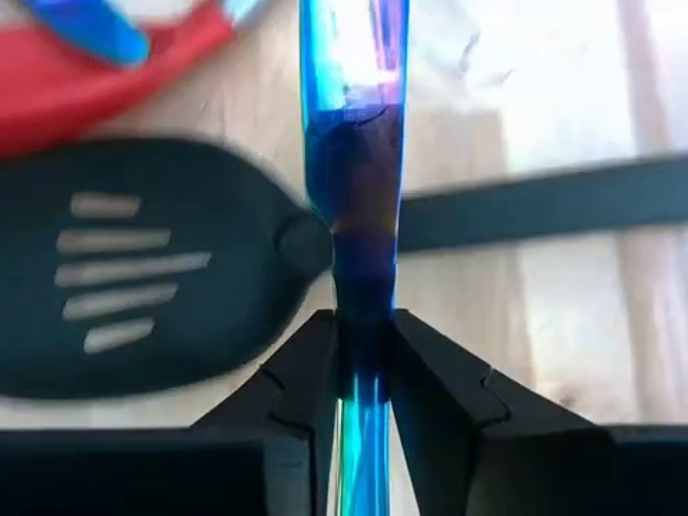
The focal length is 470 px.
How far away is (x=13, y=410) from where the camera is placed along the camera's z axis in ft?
0.55

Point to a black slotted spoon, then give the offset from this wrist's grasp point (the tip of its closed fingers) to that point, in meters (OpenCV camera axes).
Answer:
(88, 288), offset (-0.100, -0.007, 0.056)

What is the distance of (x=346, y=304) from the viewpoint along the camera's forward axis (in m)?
0.09

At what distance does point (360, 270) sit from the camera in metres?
0.09

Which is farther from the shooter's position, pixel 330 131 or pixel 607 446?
pixel 330 131

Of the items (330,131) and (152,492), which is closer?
(152,492)

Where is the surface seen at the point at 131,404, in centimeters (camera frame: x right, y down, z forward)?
(-7.8, 5.4, 16.8)

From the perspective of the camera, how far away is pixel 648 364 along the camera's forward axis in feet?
0.57

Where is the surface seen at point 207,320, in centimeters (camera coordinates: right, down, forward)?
(-4.9, 2.2, 16.4)

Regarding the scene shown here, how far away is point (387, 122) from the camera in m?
0.09

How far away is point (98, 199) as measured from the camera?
167mm

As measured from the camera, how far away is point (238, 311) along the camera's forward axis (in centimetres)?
16.5

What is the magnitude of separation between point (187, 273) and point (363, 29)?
11.4cm

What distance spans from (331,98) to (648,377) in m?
0.16

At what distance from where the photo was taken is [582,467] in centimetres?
3.8

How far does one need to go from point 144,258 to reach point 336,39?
0.12 metres

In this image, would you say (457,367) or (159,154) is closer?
(457,367)
